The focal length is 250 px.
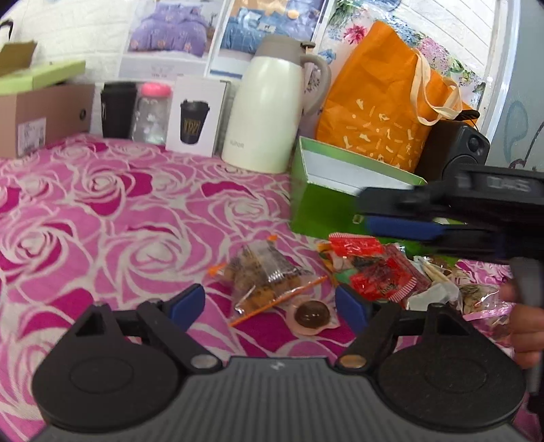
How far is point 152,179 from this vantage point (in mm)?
312

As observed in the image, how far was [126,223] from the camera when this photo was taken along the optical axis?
0.733 feet

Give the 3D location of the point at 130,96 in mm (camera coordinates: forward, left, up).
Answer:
(402, 307, 265)

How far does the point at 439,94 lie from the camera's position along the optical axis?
451 millimetres

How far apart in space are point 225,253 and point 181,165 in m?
0.215

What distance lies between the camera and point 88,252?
17.4 centimetres

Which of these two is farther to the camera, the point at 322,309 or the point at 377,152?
the point at 377,152

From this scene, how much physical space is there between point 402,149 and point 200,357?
0.578 m

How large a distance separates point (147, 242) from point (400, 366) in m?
0.222

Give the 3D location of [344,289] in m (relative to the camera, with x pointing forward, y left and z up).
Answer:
(0.128, -0.034, -0.034)

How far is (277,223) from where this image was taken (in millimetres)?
307

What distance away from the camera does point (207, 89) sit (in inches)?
15.51

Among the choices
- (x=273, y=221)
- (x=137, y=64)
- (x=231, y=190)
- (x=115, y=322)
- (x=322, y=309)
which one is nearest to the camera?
(x=115, y=322)

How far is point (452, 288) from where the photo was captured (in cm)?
22.2

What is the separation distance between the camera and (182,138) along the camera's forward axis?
432 millimetres

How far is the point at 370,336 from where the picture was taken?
2.85 inches

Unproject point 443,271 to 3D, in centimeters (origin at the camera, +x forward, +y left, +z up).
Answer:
(28.3, -21.7, -6.0)

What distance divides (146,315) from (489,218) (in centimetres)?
17.1

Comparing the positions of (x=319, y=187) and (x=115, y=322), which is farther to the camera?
(x=319, y=187)

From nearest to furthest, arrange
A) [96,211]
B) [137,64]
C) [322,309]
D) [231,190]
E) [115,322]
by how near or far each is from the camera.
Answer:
[115,322] < [322,309] < [96,211] < [231,190] < [137,64]

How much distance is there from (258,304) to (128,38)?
597 millimetres

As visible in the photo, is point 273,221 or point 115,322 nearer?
point 115,322

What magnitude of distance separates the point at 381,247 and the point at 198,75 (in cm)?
48.4
